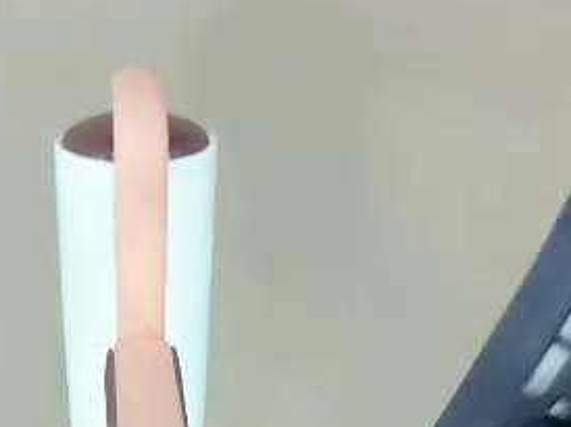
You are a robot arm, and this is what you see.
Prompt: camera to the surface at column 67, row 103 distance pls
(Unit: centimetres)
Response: I'd say 40.0 cm.

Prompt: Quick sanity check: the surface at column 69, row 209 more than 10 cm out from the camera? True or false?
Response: True

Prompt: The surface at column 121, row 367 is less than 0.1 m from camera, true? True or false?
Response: False

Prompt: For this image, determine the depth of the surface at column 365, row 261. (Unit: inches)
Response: Somewhere near 18.9 in.

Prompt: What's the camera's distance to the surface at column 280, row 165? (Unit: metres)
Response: The depth is 0.445 m.

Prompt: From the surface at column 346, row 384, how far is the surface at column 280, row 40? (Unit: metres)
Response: Estimated: 0.231 m.

